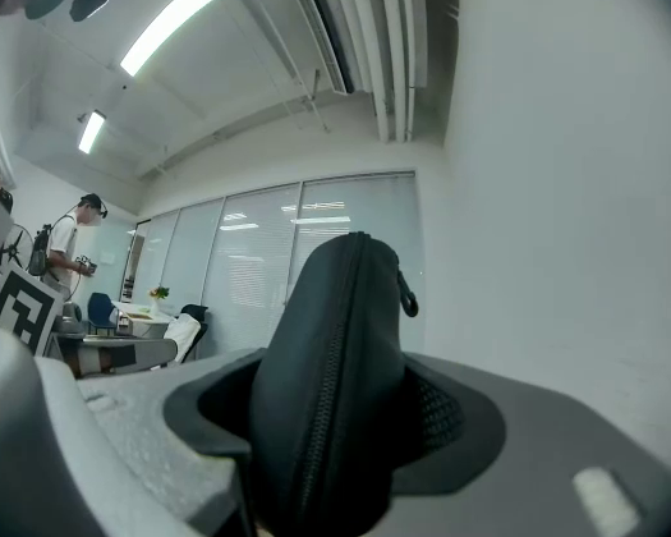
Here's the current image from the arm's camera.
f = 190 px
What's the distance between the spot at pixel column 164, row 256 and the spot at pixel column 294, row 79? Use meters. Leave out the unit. 2.88
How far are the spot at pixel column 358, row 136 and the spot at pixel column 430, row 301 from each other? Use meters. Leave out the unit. 1.69
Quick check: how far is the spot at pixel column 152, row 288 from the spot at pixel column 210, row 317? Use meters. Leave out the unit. 1.50
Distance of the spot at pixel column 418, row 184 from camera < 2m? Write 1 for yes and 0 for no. 1
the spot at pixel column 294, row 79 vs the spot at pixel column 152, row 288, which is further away spot at pixel column 152, row 288
